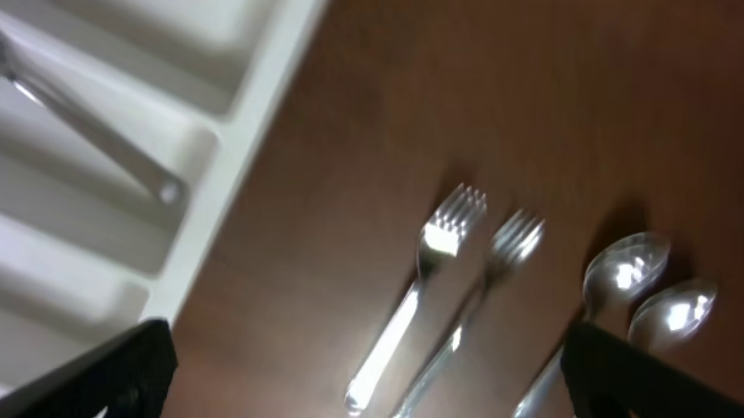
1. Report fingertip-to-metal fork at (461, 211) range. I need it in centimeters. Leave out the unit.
20.4
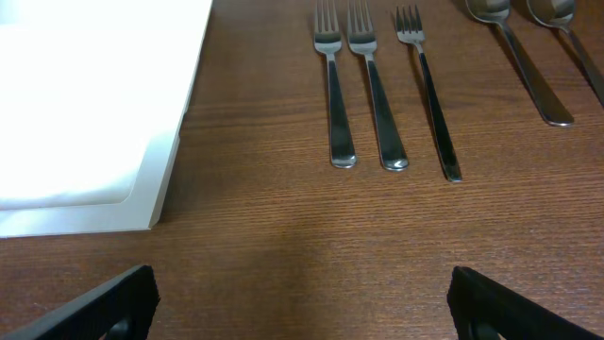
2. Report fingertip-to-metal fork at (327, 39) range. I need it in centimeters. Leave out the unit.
26.1
